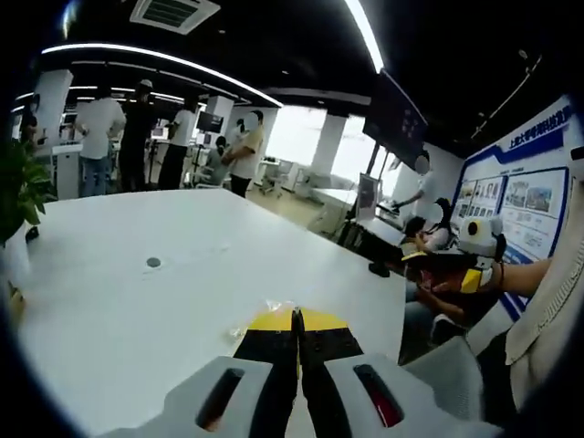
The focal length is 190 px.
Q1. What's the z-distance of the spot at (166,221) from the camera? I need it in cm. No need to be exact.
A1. ~60 centimeters.

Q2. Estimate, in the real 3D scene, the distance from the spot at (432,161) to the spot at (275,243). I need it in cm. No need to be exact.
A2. ~470 centimeters.

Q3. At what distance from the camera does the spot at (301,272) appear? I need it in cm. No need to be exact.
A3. ~58 centimeters.

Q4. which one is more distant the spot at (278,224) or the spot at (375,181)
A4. The spot at (375,181).

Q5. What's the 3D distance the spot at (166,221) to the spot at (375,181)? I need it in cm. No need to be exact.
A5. ~110 centimeters.

